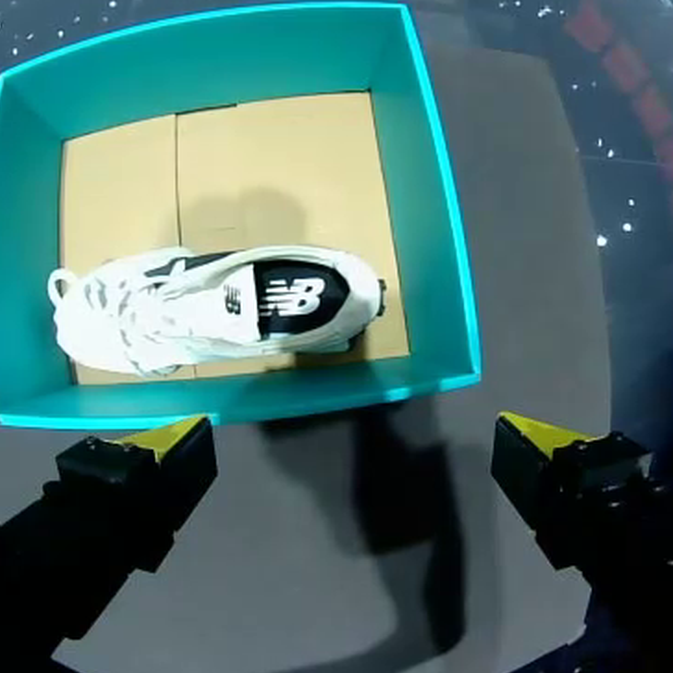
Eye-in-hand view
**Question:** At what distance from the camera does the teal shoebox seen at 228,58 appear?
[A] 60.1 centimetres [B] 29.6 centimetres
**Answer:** B

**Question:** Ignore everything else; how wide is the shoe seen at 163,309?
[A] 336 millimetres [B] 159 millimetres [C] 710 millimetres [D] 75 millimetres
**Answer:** D

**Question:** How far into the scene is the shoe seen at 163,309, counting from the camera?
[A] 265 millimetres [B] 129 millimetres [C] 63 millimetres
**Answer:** A

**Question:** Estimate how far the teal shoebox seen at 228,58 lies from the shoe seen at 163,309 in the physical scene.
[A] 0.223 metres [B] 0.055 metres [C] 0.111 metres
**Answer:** A

